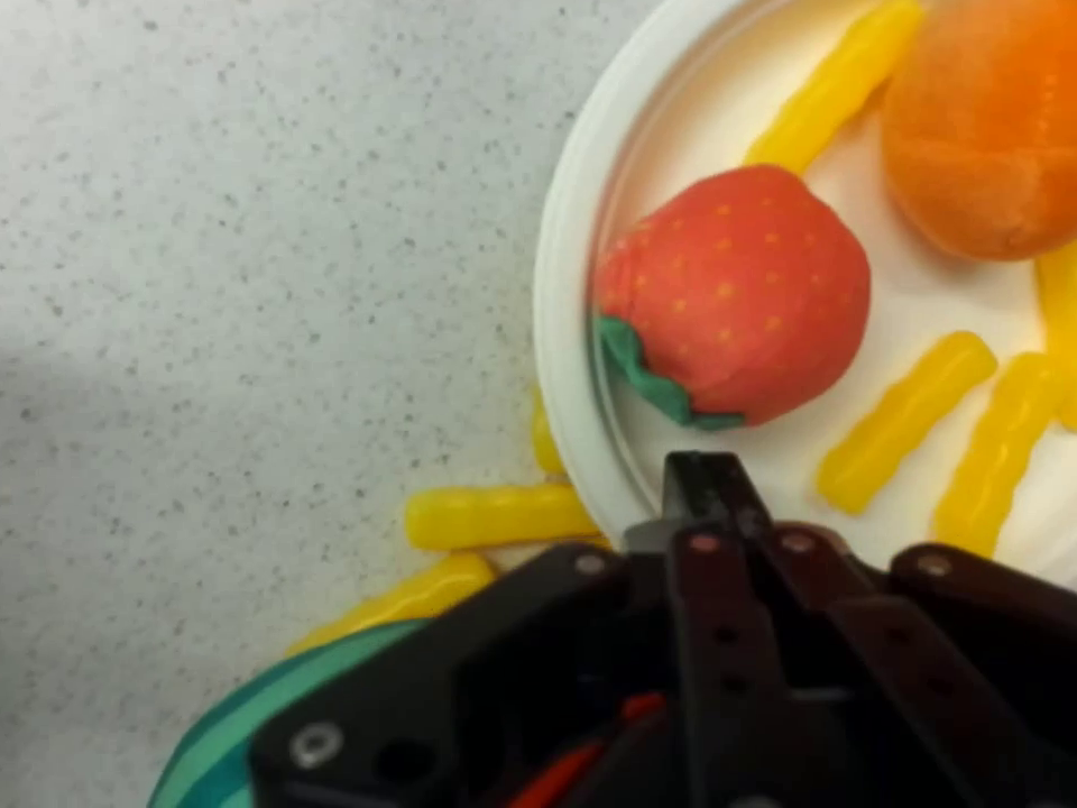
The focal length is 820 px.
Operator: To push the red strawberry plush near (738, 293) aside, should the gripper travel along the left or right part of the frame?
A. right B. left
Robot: A.
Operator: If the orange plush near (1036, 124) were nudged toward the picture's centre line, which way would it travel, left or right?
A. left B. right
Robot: A.
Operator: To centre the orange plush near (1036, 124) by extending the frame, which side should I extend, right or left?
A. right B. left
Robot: A.
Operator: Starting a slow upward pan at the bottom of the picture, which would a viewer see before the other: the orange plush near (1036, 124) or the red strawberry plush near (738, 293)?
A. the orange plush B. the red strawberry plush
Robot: B.
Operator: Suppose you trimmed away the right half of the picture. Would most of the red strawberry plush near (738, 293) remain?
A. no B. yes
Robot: A.
